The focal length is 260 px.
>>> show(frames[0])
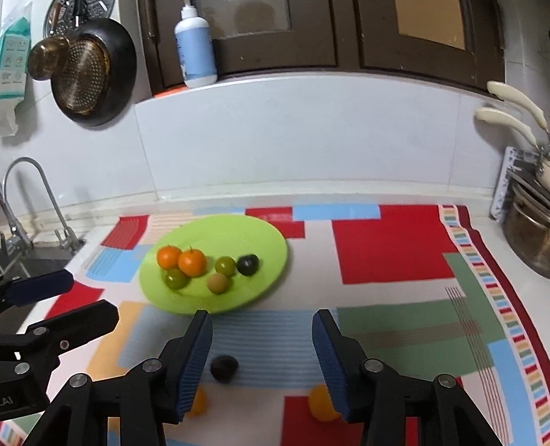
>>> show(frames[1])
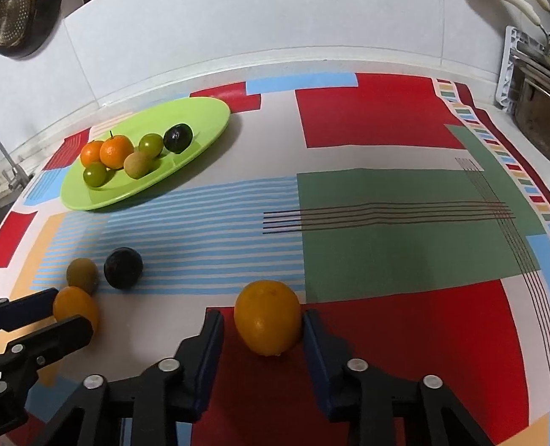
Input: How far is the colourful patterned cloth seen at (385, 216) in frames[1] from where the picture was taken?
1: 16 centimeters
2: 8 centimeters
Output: 1
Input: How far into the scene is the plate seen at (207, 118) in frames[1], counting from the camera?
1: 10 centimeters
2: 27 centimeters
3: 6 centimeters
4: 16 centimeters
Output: 2
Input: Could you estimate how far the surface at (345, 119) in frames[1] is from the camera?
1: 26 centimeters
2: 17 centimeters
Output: 1
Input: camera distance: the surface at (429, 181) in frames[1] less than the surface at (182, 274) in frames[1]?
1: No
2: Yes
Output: 1
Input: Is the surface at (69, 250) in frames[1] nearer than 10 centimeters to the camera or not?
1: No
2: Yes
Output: 1
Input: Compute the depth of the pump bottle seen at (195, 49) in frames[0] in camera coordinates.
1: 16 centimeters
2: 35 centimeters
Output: 2
